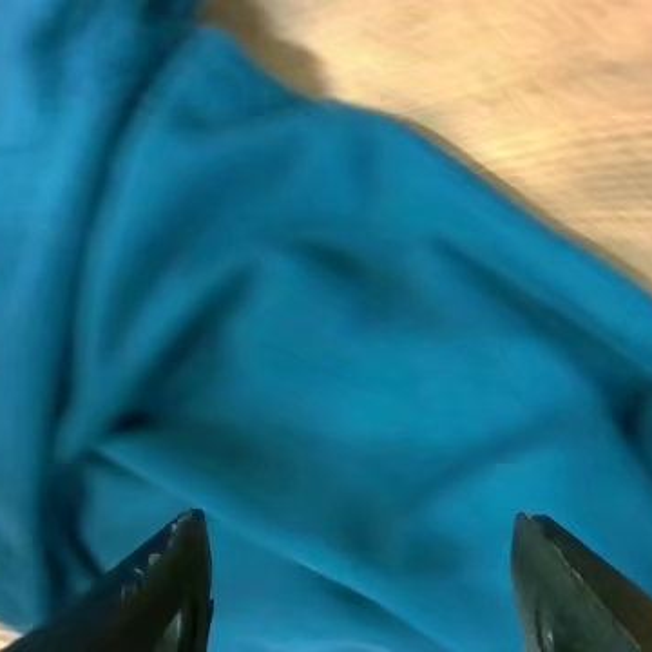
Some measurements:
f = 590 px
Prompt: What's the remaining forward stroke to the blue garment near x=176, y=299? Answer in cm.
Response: 10 cm

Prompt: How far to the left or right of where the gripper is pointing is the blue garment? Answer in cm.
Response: Left: 6 cm

